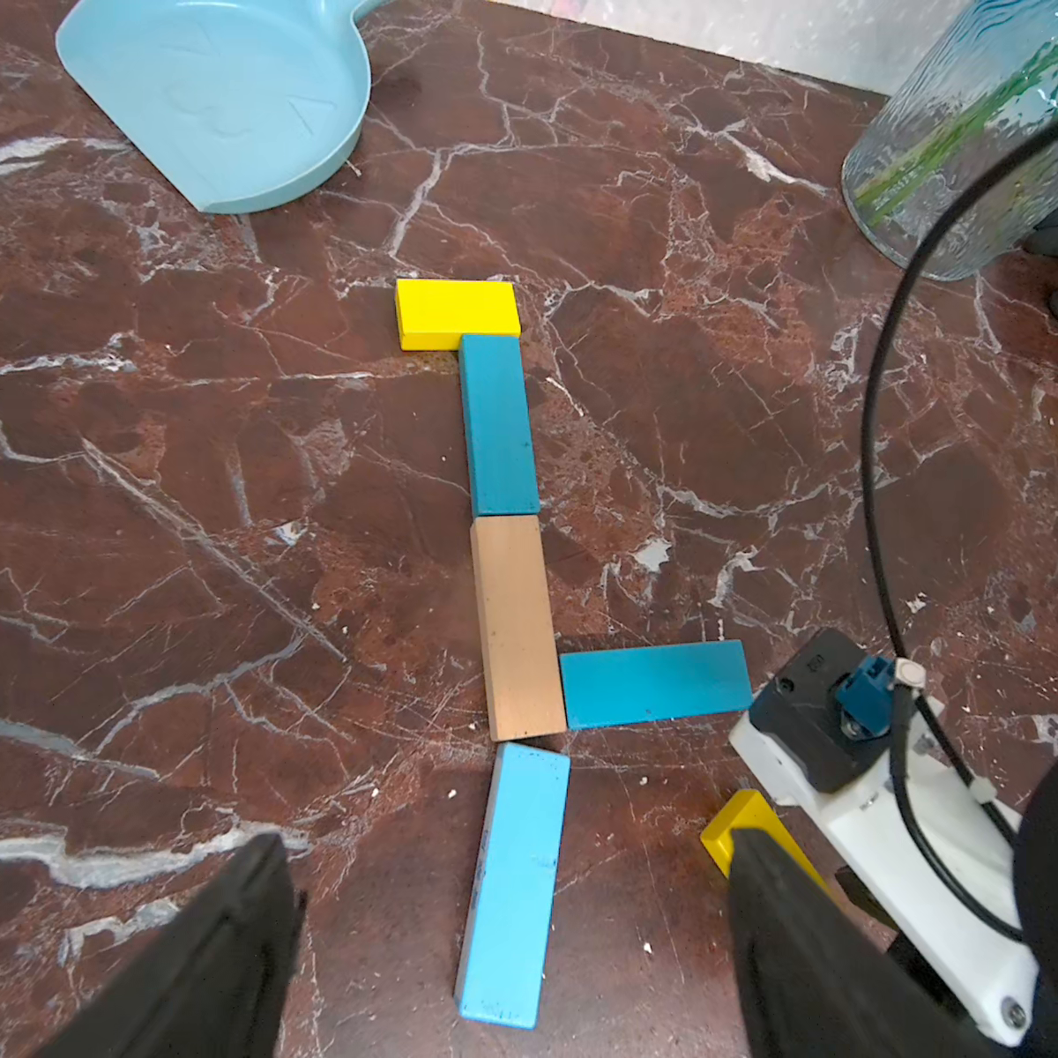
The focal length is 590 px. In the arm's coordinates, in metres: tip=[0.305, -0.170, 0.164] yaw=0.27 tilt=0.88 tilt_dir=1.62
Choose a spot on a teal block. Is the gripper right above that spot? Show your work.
Teal block: pixel (637, 685)
Going straight down, the gripper lands at: (408, 812)
Gap right in the image ≈ 0.096 m
Gap up in the image ≈ 0.046 m
Image right, in the arm's axes = (cos(yaw), sin(yaw)) = (cos(0.27), sin(0.27)) = (0.964, 0.267)
Image up, in the arm's axes = (-sin(yaw), cos(yaw)) = (-0.267, 0.964)
Move = gap right · image right + gap up · image up = 0.096 · (0.964, 0.267) + 0.046 · (-0.267, 0.964) = (0.080, 0.070) m
Goal = tip + move = (0.305, -0.170) + (0.080, 0.070) = (0.385, -0.100) m
Distance to move = √(0.080² + 0.070²) = 0.106 m
Lined up (within 0.02 m)? 0.106 ≥ 0.02, so no
